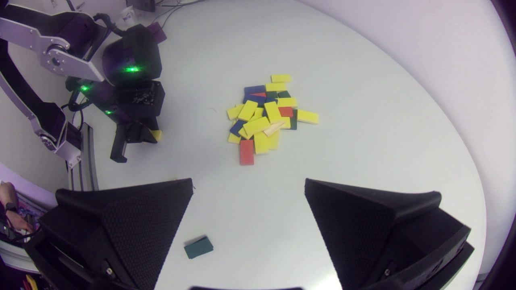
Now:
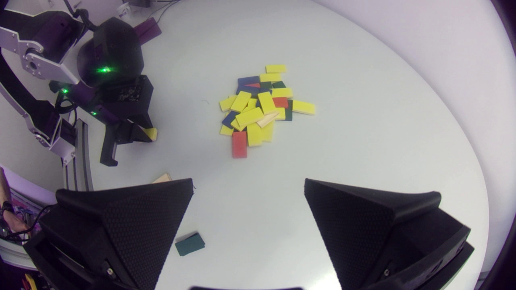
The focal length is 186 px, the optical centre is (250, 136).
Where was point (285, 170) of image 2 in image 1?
[289, 177]
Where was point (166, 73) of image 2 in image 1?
[172, 79]
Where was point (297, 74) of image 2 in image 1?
[301, 84]
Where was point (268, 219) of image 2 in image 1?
[274, 223]
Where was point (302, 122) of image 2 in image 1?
[306, 130]
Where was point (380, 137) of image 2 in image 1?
[380, 146]
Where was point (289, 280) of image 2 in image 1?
[290, 281]
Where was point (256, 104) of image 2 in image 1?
[263, 114]
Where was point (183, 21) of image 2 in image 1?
[188, 27]
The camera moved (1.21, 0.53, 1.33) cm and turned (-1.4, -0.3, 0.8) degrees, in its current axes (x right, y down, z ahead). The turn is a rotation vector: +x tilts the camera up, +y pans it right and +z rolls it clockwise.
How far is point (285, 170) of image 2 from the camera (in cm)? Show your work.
Match in image 1: (289, 177)
Lens distortion: small
Without the rotation = (289, 177) rotated by (1.4, 0.3, -0.8) degrees = (290, 172)
Parallax in x = 290 - 285 = 5 px, too small to triangulate
Estimated depth ≈ 27.0 cm
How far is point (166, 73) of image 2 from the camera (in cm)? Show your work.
Match in image 1: (172, 79)
Lens distortion: too large to triangulate
Estimated depth ≈ 39.8 cm
